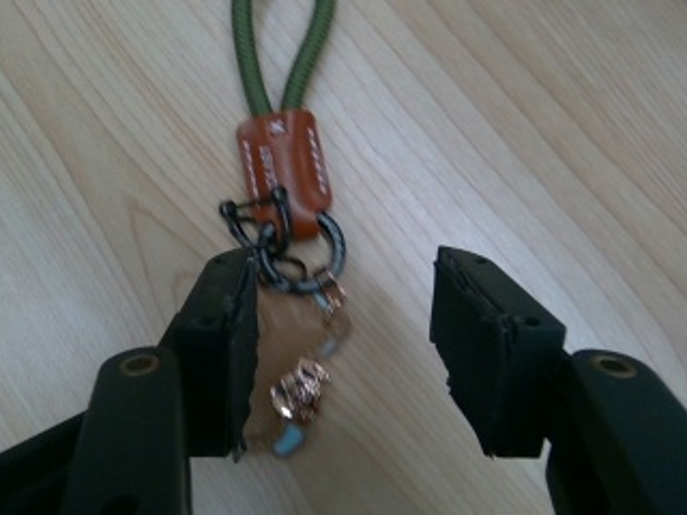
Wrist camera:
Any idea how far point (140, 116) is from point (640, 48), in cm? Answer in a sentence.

In the real scene, point (140, 116) and point (640, 48) are separated by 16.7 centimeters, point to point.

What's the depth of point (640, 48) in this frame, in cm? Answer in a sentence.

The camera is separated from point (640, 48) by 15.9 centimeters.

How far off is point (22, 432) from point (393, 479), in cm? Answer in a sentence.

A straight line from point (393, 479) to point (22, 432) would be 12.1 centimeters long.

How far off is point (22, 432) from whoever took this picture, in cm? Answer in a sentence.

The picture puts point (22, 432) at a depth of 14.4 centimeters.

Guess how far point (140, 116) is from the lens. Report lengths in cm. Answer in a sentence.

The camera sees point (140, 116) at a depth of 15.4 centimeters.

